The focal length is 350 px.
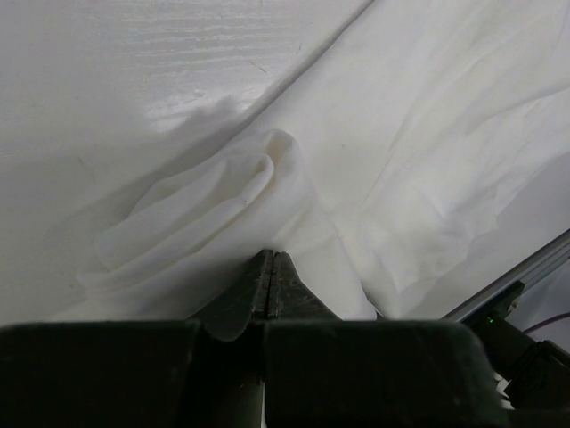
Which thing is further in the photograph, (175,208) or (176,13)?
(175,208)

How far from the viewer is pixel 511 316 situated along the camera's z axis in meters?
0.562

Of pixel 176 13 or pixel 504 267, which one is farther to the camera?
pixel 504 267

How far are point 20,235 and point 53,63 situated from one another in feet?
0.176

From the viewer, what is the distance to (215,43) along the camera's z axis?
0.111 metres

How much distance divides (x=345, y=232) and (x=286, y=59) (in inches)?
3.93

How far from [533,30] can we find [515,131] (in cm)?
7.1

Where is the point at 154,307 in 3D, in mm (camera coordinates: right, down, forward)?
(-52, 34, 134)

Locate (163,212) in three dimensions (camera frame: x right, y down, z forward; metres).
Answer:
(-0.045, -0.002, 0.125)

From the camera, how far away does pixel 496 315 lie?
45.9 cm

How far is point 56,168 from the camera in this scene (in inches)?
4.08

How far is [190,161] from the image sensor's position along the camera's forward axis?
0.414ft

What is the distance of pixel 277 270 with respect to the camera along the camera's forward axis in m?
0.115

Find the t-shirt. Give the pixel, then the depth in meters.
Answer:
(223, 205), 0.131 meters

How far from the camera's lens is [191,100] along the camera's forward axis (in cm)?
11.6

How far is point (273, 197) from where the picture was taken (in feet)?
0.453

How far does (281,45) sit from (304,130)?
34 millimetres

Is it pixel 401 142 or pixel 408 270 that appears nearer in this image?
pixel 401 142
